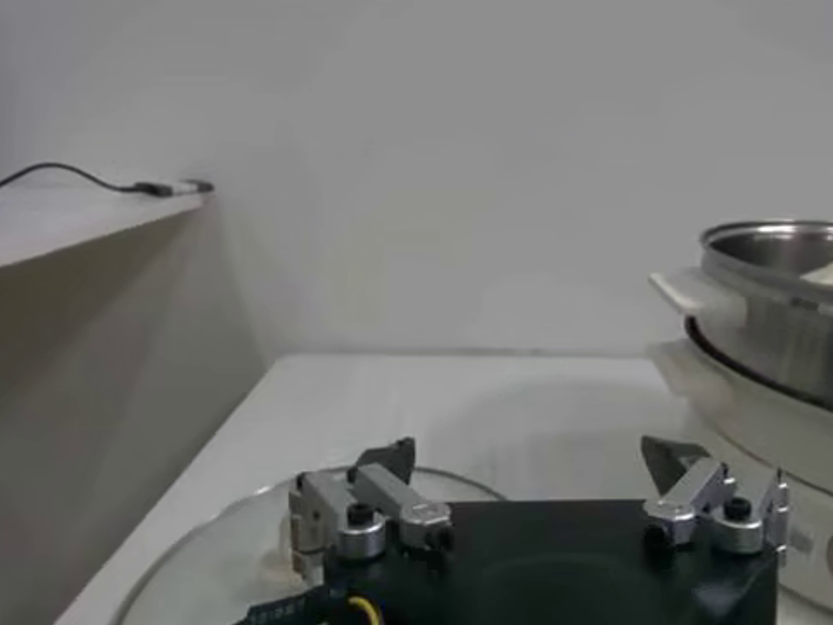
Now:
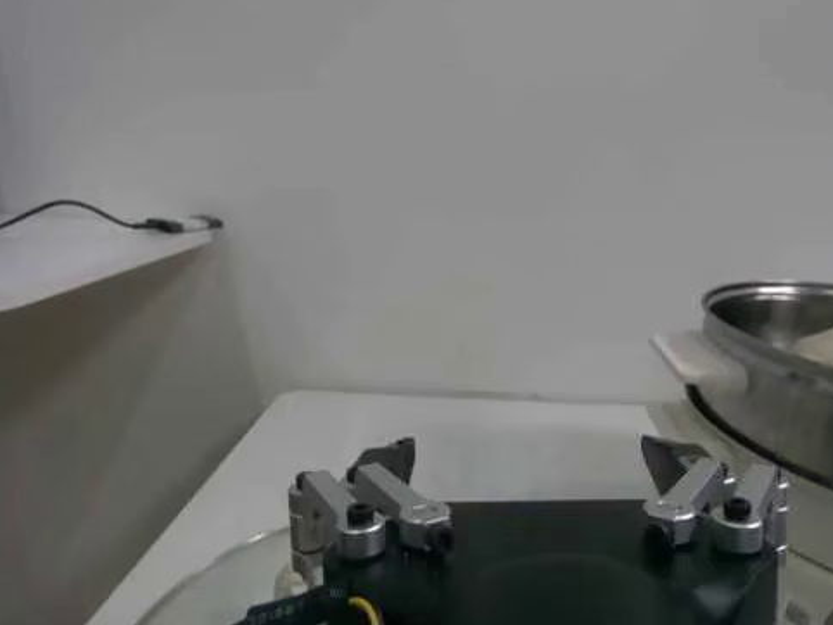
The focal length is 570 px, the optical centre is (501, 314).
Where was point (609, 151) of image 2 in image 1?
[602, 96]
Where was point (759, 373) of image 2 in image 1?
[758, 301]
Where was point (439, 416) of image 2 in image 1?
[440, 373]
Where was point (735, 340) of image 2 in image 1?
[733, 271]
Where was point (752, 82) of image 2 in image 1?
[748, 18]
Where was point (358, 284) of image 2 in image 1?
[353, 243]
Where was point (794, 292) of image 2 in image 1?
[793, 231]
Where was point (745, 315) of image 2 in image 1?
[744, 253]
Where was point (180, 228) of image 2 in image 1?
[169, 192]
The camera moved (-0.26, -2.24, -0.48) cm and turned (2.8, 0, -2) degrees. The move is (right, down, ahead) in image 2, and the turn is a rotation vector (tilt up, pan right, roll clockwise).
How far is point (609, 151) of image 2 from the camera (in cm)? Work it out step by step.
Match in image 1: (602, 96)
Lens distortion: small
Without the rotation = (602, 96) rotated by (-2.8, 0, 2) degrees = (607, 131)
Disparity in y = 131 - 151 = -20 px
Pixels from centre = 131 - 314 = -183 px
Depth = (focal length * move down - pixels from centre * move ahead) / disparity = (570 * (-2.24) - (-183) * (-0.48)) / (-20) = (-1276.8 - 87.84) / (-20) = -1364.64 / (-20) = 68.2 cm
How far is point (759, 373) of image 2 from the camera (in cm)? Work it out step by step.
Match in image 1: (758, 301)
Lens distortion: small
Without the rotation = (758, 301) rotated by (-2.8, 0, 2) degrees = (758, 338)
Disparity in y = 338 - 373 = -35 px
Pixels from centre = 338 - 314 = 24 px
Depth = (focal length * move down - pixels from centre * move ahead) / disparity = (570 * (-2.24) - 24 * (-0.48)) / (-35) = (-1276.8 - (-11.52)) / (-35) = -1265.28 / (-35) = 36.2 cm
